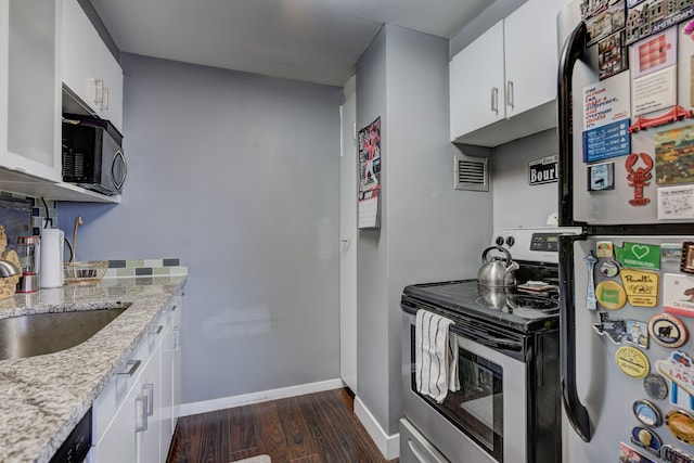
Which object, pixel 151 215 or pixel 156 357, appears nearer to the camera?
pixel 156 357

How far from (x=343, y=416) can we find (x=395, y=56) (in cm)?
228

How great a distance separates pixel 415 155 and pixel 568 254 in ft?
3.77

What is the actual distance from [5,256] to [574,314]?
7.31 feet

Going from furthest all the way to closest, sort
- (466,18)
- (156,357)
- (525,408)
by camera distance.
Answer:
1. (466,18)
2. (156,357)
3. (525,408)

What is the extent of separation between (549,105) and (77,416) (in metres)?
1.77

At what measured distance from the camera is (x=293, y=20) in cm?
178

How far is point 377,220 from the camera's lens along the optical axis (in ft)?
6.14

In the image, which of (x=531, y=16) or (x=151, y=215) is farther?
(x=151, y=215)

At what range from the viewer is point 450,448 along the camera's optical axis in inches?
51.1

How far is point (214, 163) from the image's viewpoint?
7.49ft

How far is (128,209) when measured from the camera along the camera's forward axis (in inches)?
83.7

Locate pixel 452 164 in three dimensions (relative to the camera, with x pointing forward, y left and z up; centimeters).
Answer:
(194, -64, 41)

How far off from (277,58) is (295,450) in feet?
8.00

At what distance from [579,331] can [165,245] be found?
230 cm

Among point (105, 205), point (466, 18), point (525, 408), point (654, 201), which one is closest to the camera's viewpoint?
point (654, 201)

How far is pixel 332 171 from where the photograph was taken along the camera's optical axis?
2.56 m

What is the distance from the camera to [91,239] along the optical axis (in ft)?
6.75

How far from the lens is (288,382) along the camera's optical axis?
2430mm

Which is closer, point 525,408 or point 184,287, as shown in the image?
point 525,408

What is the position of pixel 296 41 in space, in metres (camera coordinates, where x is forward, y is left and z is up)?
(1.98, 0.31, 1.17)

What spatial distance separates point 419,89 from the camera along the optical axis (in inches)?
73.3

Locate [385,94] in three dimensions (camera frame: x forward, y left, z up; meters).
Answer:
(1.81, -0.22, 0.77)
